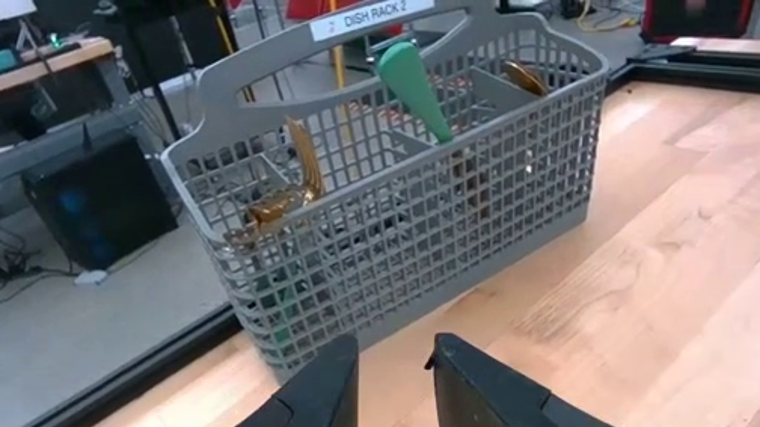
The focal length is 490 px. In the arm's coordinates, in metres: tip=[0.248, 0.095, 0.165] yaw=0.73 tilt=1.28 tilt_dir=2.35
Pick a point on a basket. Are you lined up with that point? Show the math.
Basket: pixel (388, 180)
Spot straight below the gripper: below the picture
Error right in the picture ≈ 0.005 m
Error up in the picture ≈ 0.204 m
Picture right, in the arm's axes = (cos(yaw), sin(yaw)) = (cos(0.73), sin(0.73)) = (0.745, 0.667)
Picture up, in the arm's axes = (-sin(yaw), cos(yaw)) = (-0.667, 0.745)
Move = error right × picture right + error up × picture up = 0.005 × (0.745, 0.667) + 0.204 × (-0.667, 0.745) = (-0.132, 0.155) m
Target = tip + move = (0.248, 0.095) + (-0.132, 0.155) = (0.116, 0.250) m
Distance to move = √((-0.132)² + 0.155²) = 0.204 m
Lined up (within 0.02 m)? 0.204 ≥ 0.02, so no
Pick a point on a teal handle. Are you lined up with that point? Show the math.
Teal handle: pixel (412, 92)
Spot straight below the gripper: below the picture
Error right in the picture ≈ 0.027 m
Error up in the picture ≈ 0.239 m
Picture right, in the arm's axes = (cos(yaw), sin(yaw)) = (cos(0.73), sin(0.73)) = (0.745, 0.667)
Picture up, in the arm's axes = (-sin(yaw), cos(yaw)) = (-0.667, 0.745)
Move = error right × picture right + error up × picture up = 0.027 × (0.745, 0.667) + 0.239 × (-0.667, 0.745) = (-0.139, 0.196) m
Target = tip + move = (0.248, 0.095) + (-0.139, 0.196) = (0.109, 0.291) m
Distance to move = √((-0.139)² + 0.196²) = 0.240 m
Lined up (within 0.02 m)? 0.240 ≥ 0.02, so no
